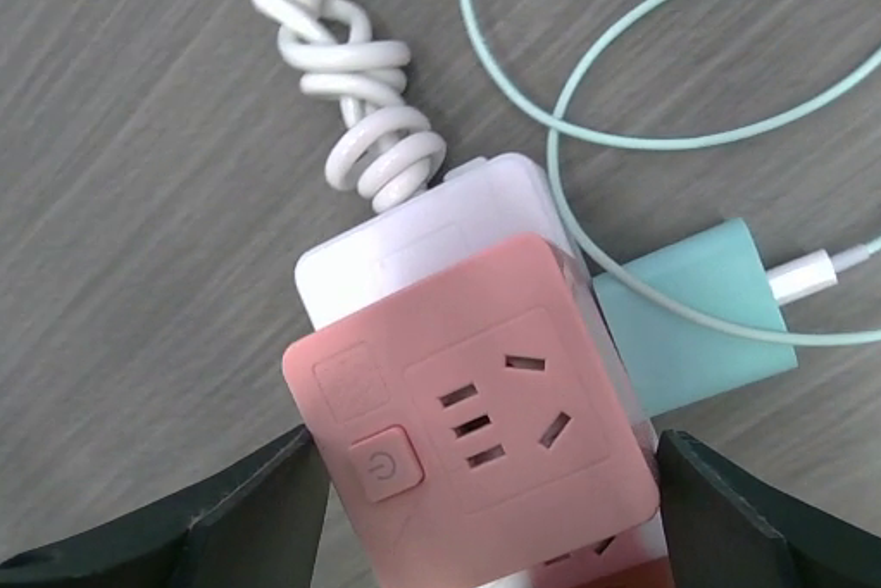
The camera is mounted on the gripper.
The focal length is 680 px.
Query: How far back from the lens is the teal plug near (x=681, y=361)?
Result: 0.185 metres
Query: 0.14 metres of clearance, enough for the pink plug near (x=462, y=411)? Reply YES or NO.
Result: YES
Query: How far into the scene is the pink plug near (x=462, y=411), counting from the camera?
Result: 0.128 metres
